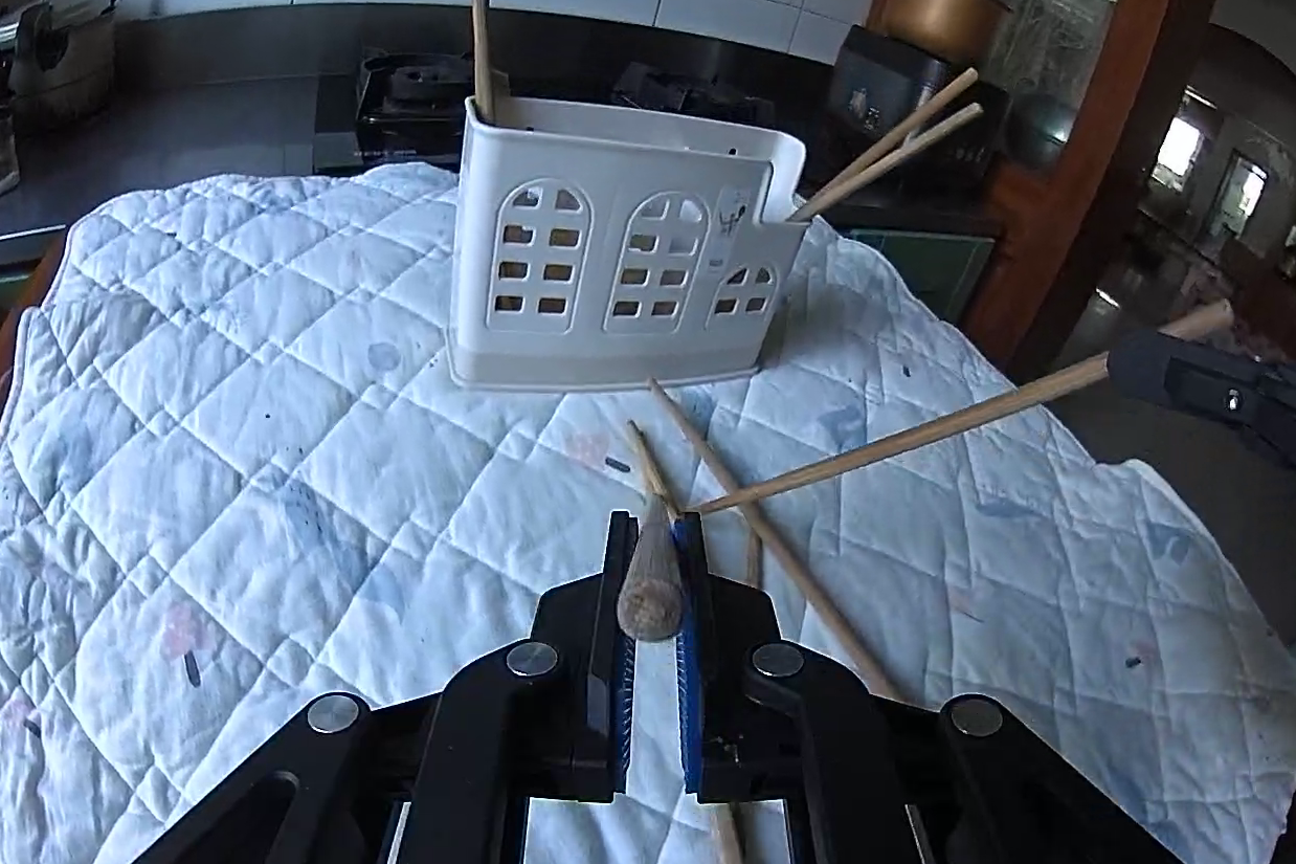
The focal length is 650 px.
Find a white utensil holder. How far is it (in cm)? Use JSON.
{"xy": [625, 246], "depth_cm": 31.3}
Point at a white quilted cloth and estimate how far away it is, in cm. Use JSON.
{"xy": [246, 496], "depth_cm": 24.3}
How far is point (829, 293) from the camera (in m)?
0.54
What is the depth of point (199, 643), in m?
0.18
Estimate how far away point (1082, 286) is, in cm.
110.3
